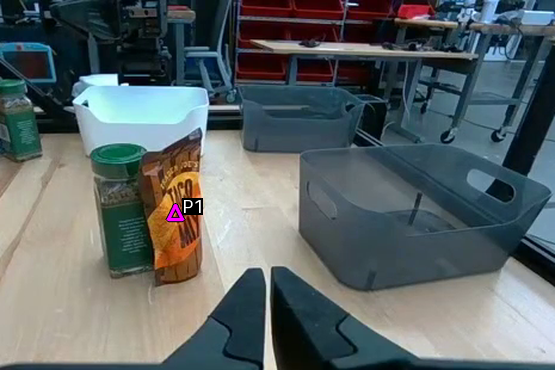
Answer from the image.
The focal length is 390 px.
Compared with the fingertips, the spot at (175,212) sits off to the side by 5.1 centimetres to the left.
